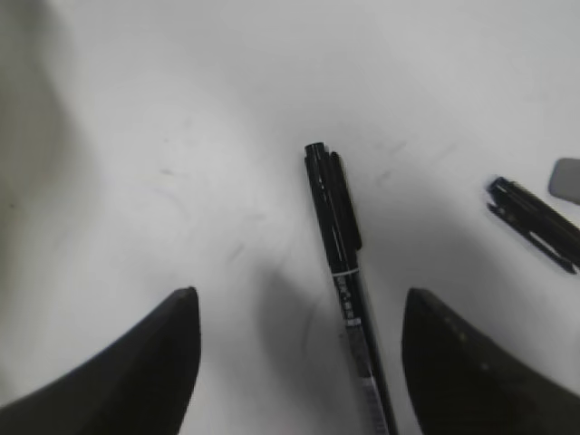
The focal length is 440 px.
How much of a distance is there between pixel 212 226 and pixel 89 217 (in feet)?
0.163

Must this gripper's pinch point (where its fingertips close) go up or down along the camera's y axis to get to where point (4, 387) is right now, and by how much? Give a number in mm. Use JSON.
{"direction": "down", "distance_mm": 40}

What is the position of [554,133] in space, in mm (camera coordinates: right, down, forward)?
(100, -26, 170)

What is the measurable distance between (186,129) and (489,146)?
0.387 feet

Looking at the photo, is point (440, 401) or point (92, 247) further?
point (92, 247)

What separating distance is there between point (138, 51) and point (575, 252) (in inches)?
7.23

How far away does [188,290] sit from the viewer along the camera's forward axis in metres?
0.115

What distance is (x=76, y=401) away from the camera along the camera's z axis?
0.226 feet

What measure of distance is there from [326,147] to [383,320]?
7.0 centimetres

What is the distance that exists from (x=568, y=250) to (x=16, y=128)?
21.7 centimetres

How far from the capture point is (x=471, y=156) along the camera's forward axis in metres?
0.171

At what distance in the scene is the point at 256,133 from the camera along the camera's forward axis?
0.579 ft

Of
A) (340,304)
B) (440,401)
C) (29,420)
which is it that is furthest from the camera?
(340,304)

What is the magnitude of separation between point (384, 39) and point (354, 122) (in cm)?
3.5

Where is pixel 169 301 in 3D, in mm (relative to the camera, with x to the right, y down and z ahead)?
(-29, 24, 108)

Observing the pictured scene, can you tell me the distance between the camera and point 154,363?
0.087 metres

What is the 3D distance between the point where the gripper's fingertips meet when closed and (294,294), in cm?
5.1

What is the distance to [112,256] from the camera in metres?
0.177

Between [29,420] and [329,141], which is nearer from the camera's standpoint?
[29,420]

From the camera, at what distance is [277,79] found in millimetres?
178

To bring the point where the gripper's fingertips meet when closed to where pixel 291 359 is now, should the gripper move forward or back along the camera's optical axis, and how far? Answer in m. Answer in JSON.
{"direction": "forward", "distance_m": 0.049}

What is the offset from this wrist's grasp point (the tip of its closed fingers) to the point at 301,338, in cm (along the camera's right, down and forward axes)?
(0.2, 2.0, 5.0)

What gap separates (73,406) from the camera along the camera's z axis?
0.068 metres

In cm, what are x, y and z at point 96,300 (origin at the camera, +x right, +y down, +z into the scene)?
(-7.6, 3.8, 17.6)

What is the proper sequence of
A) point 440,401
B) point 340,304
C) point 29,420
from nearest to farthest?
point 29,420, point 440,401, point 340,304

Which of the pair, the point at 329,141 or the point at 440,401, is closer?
the point at 440,401

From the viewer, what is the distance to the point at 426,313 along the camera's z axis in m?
0.101
